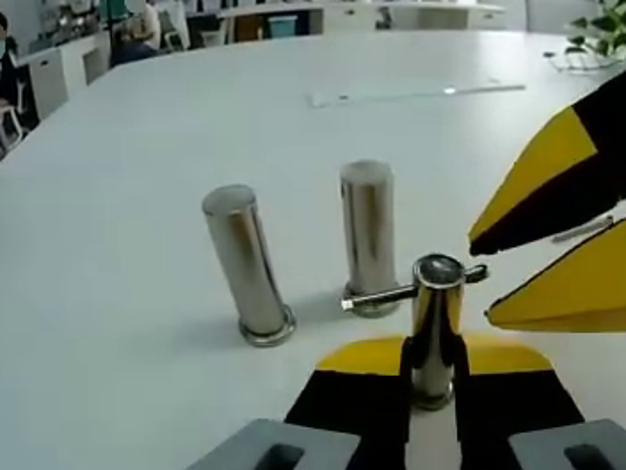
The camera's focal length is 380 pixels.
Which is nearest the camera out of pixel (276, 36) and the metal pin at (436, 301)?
When pixel (276, 36) and the metal pin at (436, 301) are compared by distance to the camera, the closer is the metal pin at (436, 301).
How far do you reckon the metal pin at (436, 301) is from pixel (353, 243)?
The real-world distance between the metal pin at (436, 301) and pixel (353, 243) is approximately 2.3 inches.
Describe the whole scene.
On a large white table, a black and yellow gripper holds a metal pin that has a thin rod through its top, while another pair of yellow and black fingers points in from the right. Two plain metal pins stand on the table next to it. In the background there are white cabinets, people sitting at the far left, and a green plant at the upper right.
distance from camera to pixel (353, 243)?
From the viewpoint of this photo, pixel (353, 243) is 5.8 inches away.
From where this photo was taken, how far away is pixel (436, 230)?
In this image, the depth of pixel (436, 230) is roughly 8.1 inches.
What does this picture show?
Black and yellow gripper fingers are around a shiny metal pin with a thin rod through its top, with two more metal pins standing nearby on a white table.
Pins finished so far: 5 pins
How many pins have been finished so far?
5 pins have been finished so far.
